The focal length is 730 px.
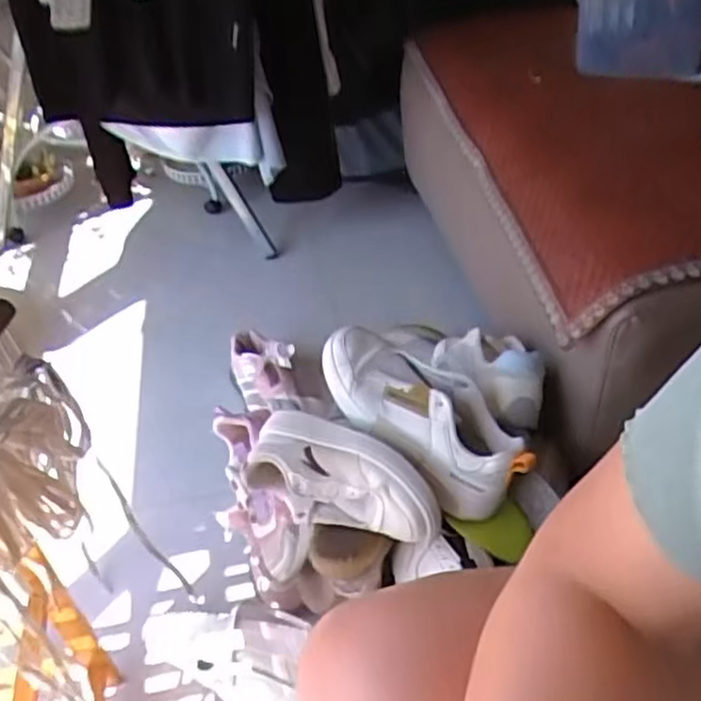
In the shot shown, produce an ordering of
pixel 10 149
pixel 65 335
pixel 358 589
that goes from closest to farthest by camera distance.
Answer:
pixel 358 589
pixel 10 149
pixel 65 335

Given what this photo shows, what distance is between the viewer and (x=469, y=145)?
1134 millimetres

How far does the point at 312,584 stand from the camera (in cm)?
93.7

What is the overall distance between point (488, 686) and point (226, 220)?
4.936 feet

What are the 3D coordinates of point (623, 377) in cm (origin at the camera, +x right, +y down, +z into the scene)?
(31.8, 3.1, 84.7)

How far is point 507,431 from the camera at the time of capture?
0.893 m

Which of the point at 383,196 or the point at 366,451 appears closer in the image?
the point at 366,451

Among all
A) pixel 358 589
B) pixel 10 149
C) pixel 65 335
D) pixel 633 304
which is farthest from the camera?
pixel 65 335

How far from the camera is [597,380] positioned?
85.4 centimetres

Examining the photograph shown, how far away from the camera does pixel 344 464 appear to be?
845mm

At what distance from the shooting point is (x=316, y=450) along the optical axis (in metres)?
0.868

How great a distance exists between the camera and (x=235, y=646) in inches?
33.39

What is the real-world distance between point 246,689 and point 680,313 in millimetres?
655

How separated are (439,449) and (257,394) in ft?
1.634

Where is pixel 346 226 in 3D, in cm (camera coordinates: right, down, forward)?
(-1.0, -28.6, 167.5)

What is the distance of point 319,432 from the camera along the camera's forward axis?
882mm

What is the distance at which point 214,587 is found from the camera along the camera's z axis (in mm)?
1028

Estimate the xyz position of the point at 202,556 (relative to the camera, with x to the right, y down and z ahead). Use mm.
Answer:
(-220, 305, 1075)

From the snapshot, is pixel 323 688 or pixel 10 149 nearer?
pixel 323 688

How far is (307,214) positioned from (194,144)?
28.7cm

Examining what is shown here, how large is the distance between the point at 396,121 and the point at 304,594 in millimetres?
1306

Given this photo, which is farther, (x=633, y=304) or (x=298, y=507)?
(x=298, y=507)

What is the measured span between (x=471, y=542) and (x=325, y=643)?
1.573 ft
